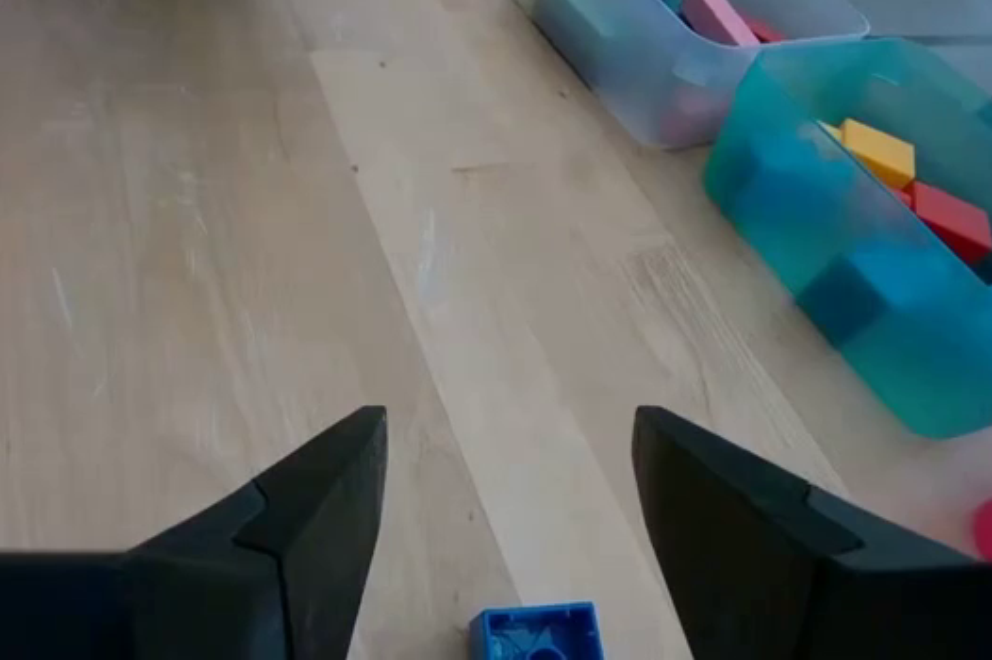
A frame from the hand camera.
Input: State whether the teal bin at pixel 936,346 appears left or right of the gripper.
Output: Right
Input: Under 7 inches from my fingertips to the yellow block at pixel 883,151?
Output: No
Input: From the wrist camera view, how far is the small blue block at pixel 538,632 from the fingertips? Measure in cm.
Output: Approx. 8.8 centimeters
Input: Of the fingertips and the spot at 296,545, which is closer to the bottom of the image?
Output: The spot at 296,545
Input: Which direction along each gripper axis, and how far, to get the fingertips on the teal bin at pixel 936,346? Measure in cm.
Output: Right by 17.5 centimeters / down by 3.4 centimeters / forward by 12.0 centimeters
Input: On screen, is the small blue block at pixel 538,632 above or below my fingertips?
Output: Below
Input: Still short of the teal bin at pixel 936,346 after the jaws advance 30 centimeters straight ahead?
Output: No
